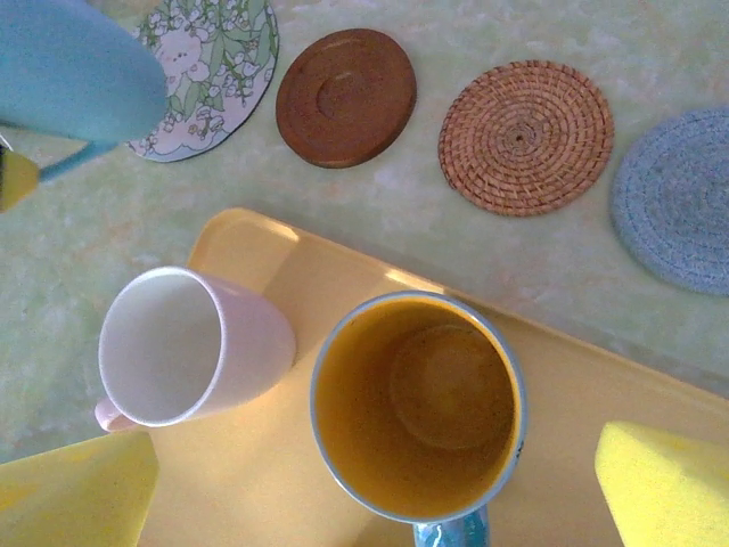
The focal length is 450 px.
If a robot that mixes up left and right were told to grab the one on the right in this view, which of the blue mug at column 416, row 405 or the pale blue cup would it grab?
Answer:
the pale blue cup
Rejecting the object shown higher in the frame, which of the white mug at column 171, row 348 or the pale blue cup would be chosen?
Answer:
the white mug
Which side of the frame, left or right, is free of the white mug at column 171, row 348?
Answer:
right
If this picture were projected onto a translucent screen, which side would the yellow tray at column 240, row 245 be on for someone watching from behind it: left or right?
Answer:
right
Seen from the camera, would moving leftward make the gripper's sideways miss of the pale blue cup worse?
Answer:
no
